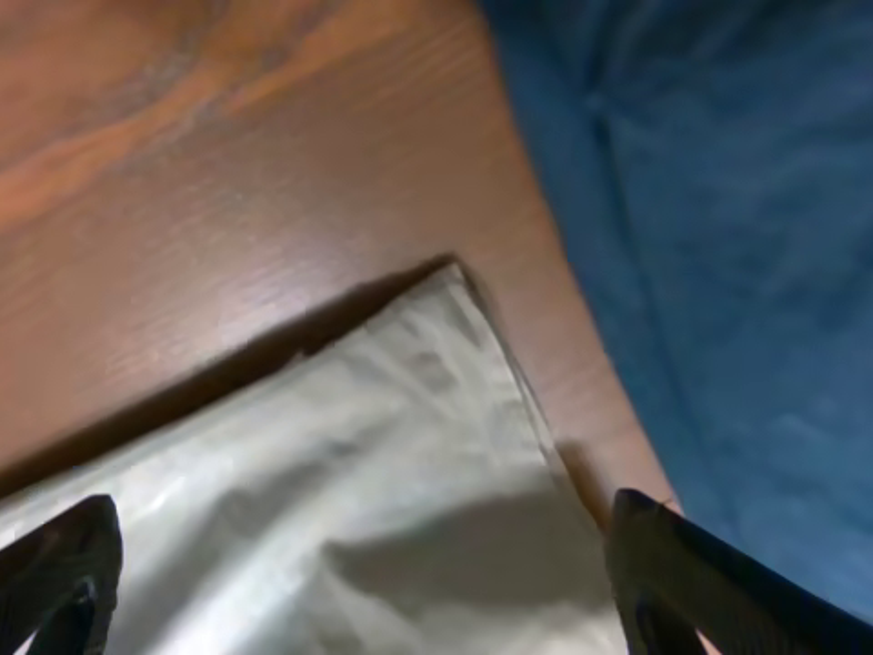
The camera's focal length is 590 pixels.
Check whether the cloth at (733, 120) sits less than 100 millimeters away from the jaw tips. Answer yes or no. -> no
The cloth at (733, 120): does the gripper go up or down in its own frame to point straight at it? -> up
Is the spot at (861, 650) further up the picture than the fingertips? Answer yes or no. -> no
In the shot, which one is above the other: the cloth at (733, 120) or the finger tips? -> the cloth at (733, 120)
